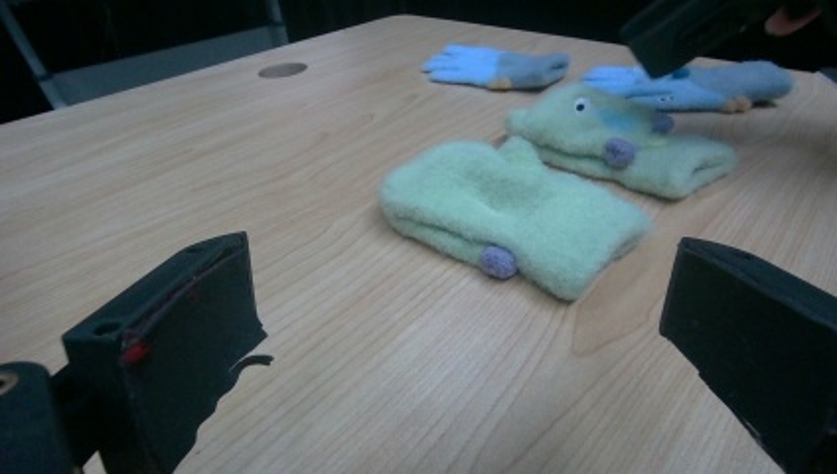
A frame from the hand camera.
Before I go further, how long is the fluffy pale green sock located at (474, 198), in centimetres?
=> 10.7 cm or so.
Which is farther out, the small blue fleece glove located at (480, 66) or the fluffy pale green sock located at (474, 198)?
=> The small blue fleece glove is more distant.
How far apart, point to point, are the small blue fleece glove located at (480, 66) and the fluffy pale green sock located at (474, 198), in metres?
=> The distance is about 0.227 m.
